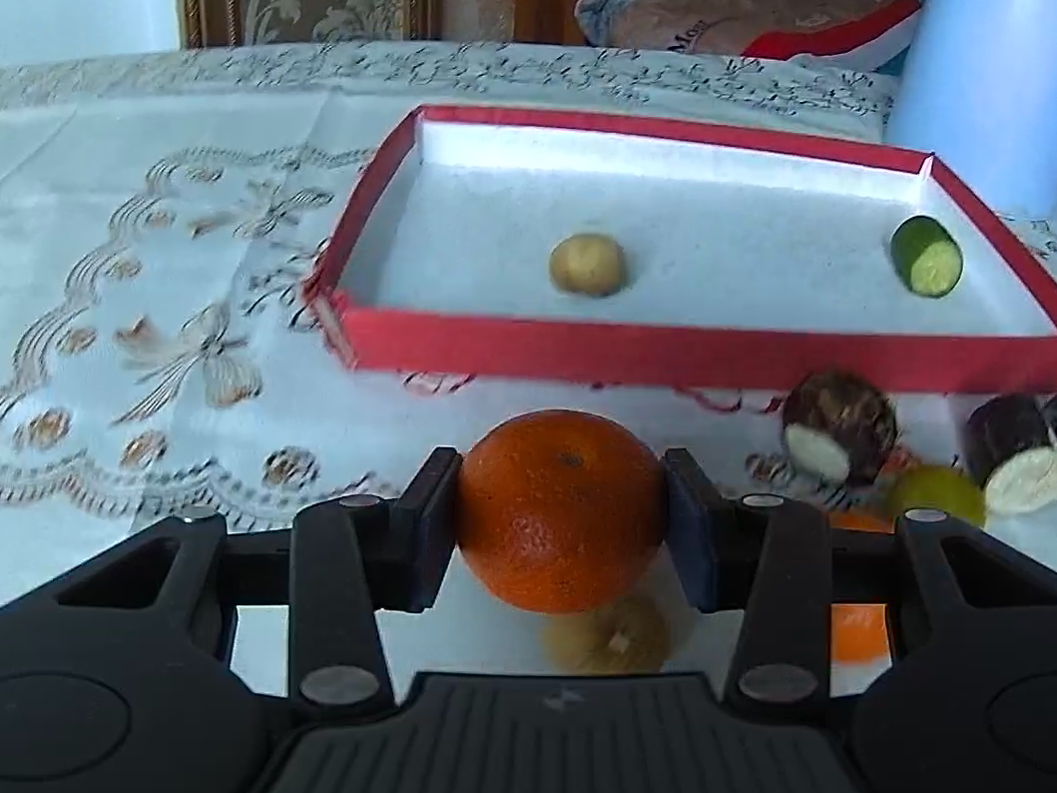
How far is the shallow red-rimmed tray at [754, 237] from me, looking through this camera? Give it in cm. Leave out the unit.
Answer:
38
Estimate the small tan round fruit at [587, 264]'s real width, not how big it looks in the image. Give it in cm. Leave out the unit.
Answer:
3
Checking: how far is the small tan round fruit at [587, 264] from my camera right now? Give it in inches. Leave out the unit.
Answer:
12
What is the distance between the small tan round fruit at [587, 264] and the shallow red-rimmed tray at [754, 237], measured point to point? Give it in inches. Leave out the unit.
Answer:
4
